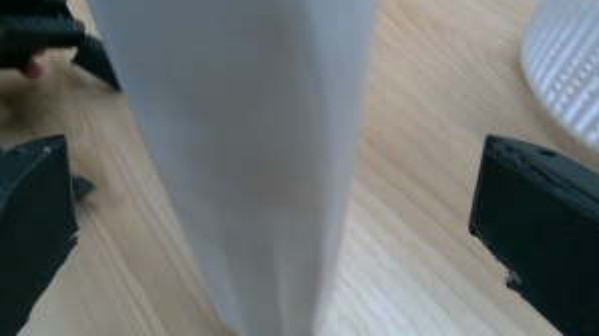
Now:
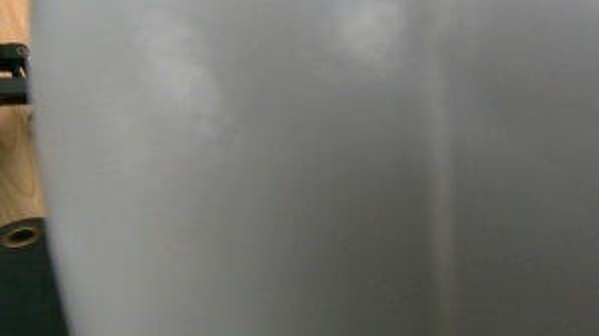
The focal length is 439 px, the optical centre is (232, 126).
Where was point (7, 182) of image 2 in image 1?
[57, 128]
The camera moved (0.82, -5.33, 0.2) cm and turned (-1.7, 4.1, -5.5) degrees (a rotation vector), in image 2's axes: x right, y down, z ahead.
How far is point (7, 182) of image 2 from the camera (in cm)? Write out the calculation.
In image 1: (57, 128)
Lens distortion: small
Without the rotation = (57, 128) rotated by (1.7, -4.1, 5.5) degrees = (21, 96)
Parallax in y = 96 − 182 = -86 px
Pixels from centre = 96 − 126 = -30 px
Depth = (focal length × move down − pixels from centre × move ahead) / parallax = (439 × (-5.33) − (-30) × 0.2) / (-86) = (-2339.87 − (-6)) / (-86) = -2333.87 / (-86) = 27.1 cm
